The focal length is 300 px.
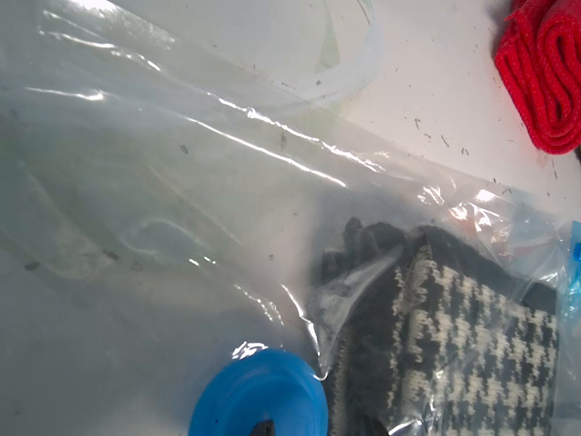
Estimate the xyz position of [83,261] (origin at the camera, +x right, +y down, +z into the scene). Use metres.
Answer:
(-0.070, 0.015, 0.109)

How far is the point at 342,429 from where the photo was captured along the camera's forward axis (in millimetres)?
121

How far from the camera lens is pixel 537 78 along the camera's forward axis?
251mm

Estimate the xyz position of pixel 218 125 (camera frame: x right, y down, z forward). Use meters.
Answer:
(-0.030, -0.036, 0.136)

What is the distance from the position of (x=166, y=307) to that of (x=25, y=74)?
8.4 cm

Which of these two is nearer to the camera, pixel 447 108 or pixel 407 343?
pixel 407 343

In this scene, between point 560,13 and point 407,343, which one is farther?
point 560,13

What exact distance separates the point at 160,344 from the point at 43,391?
0.111 feet

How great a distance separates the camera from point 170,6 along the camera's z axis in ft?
0.441

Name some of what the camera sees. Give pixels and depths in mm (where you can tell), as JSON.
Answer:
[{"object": "round blue valve cap", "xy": [256, 408]}, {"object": "scarf", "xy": [455, 362], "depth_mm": 137}]

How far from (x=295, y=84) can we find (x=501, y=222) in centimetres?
20.1

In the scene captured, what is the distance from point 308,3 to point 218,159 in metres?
0.098

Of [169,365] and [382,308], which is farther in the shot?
[382,308]

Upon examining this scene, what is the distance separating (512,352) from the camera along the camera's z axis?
159mm

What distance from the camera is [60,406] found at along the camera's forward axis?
9.9cm

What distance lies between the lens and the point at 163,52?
0.430 feet

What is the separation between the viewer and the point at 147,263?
0.117 meters

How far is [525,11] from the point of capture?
24.3cm
